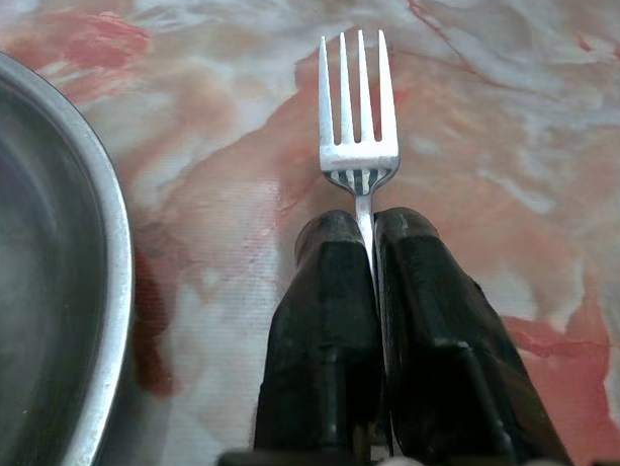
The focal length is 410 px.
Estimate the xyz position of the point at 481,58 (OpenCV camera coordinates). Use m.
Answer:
(0.093, -0.094, 0.218)

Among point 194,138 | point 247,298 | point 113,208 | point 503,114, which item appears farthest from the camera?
point 503,114

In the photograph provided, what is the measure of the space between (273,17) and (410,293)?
0.625ft

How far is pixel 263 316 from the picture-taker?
0.380ft

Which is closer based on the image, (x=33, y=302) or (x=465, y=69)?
(x=33, y=302)

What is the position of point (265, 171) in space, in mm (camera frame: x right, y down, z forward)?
(-17, -22, 146)

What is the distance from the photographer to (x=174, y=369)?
10.4 cm

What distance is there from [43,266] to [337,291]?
0.285ft

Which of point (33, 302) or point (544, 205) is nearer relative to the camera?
point (33, 302)

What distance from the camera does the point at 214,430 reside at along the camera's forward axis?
9.8 cm

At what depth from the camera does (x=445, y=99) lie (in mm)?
190

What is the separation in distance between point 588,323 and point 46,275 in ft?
0.54

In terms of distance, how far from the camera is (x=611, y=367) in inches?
4.88

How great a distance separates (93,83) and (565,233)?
0.19 m

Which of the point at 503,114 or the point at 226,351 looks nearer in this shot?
the point at 226,351

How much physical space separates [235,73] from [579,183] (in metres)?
0.15

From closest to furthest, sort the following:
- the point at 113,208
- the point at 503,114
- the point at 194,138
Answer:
1. the point at 113,208
2. the point at 194,138
3. the point at 503,114

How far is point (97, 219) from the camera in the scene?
9.2 cm

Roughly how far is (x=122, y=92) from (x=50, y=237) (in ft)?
0.25

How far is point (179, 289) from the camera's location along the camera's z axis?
0.380 feet

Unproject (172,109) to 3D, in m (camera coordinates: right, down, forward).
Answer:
(-0.055, -0.048, 0.157)

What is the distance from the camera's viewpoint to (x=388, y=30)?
21.9 centimetres

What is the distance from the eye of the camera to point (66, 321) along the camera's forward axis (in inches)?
3.86
